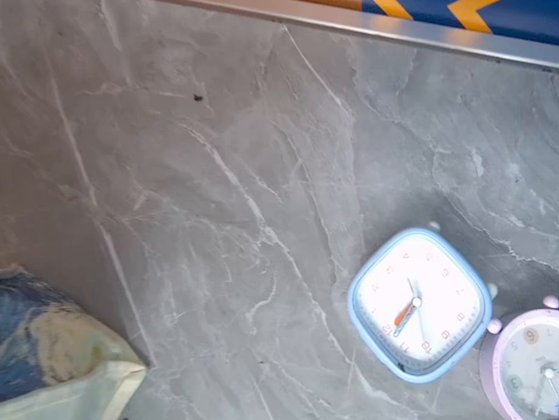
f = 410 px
<question>Need depth of the blue clock at <419, 305> from the camera. Tell me briefly.</question>
<answer>Maybe 29.0cm.</answer>
<question>How far is the pink clock at <548, 373> away from the blue clock at <419, 305>? Tell me briefly.</question>
<answer>Roughly 10.1cm in a straight line.</answer>
<question>distance camera the pink clock at <548, 373>
Tell me briefly.</question>
<answer>Maybe 26.8cm.</answer>
<question>Looking at this photo, is pixel <263, 328> or pixel <63, 164> farther from where the picture was taken? Answer in a sentence.</question>
<answer>I'd go with pixel <63, 164>.</answer>
<question>Tell me how far it is between pixel <465, 40> and pixel <119, 358>. Answer in a sentence.</question>
<answer>It comes to 40.7cm.</answer>
